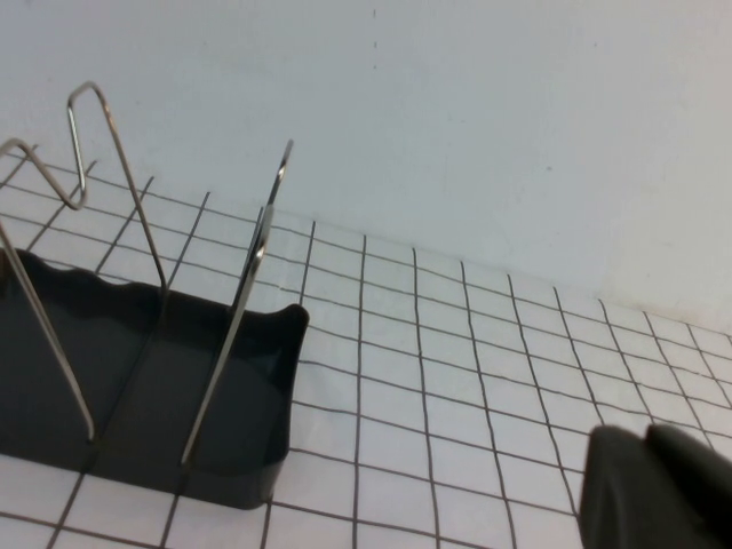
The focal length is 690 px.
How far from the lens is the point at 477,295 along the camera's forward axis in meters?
0.625

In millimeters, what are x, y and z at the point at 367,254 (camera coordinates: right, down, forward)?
(3, -32, 621)

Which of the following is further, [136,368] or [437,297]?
[437,297]

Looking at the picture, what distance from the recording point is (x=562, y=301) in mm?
665

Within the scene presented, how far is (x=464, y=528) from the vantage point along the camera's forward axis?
1.342ft

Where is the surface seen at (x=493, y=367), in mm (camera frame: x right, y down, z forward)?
(101, 61, 545)

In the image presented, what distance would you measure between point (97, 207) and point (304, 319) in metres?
0.207

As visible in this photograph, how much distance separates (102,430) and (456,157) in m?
0.371

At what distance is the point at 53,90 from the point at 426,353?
0.374 meters

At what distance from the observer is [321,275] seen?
574mm

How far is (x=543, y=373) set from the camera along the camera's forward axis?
561 mm

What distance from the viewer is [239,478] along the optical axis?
13.94 inches

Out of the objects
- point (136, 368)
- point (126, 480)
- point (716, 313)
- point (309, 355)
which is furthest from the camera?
point (716, 313)

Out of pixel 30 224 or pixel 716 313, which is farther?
pixel 716 313

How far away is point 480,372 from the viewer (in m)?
0.536

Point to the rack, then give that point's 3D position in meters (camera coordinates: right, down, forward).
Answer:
[149, 388], at (-0.131, 0.060, 0.423)

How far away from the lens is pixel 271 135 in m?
0.596

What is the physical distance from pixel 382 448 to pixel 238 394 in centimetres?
9.8
